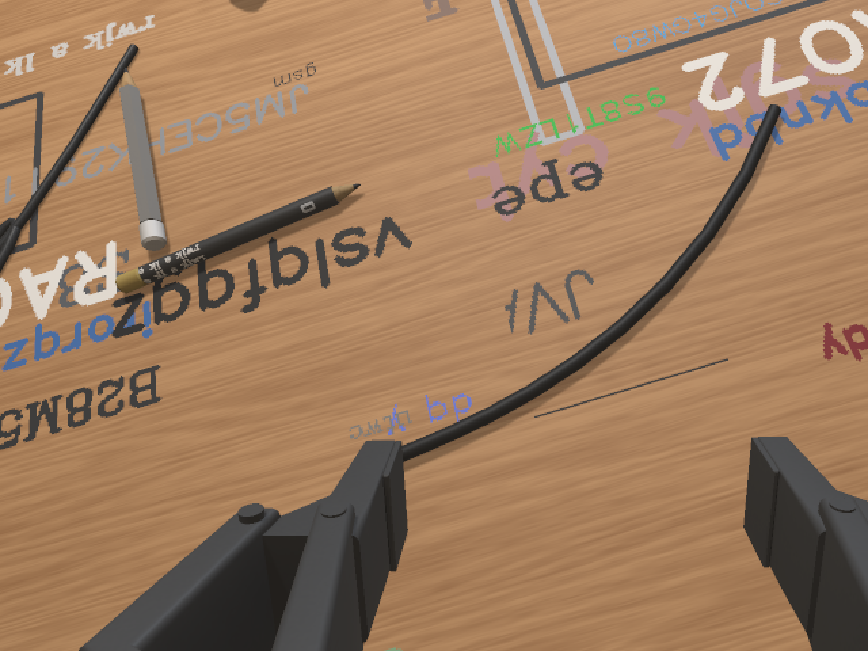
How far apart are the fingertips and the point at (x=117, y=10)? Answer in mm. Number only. 333
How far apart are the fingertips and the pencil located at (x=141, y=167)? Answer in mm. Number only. 232
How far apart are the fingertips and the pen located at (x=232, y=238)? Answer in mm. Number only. 177
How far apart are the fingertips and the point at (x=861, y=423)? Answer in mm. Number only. 102
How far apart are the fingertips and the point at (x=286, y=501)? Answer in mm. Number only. 114
